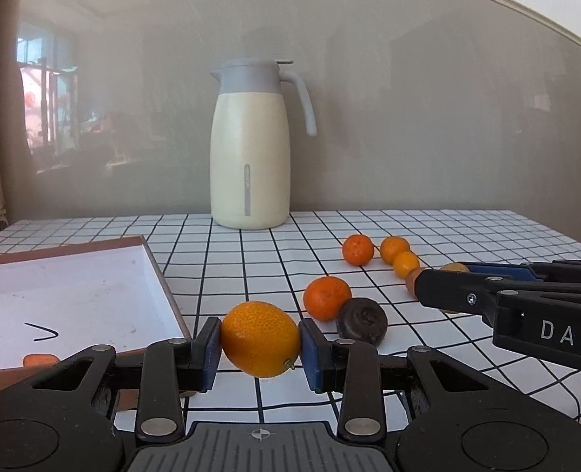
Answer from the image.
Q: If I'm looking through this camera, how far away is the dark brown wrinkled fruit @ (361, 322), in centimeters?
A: ~26cm.
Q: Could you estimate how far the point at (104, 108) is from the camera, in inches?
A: ~22in.
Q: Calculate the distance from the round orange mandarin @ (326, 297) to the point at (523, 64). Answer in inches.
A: ~33in.
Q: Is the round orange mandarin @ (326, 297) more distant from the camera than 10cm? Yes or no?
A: Yes.
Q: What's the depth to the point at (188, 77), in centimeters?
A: ~58cm.
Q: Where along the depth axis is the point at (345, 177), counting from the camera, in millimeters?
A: ~680mm.
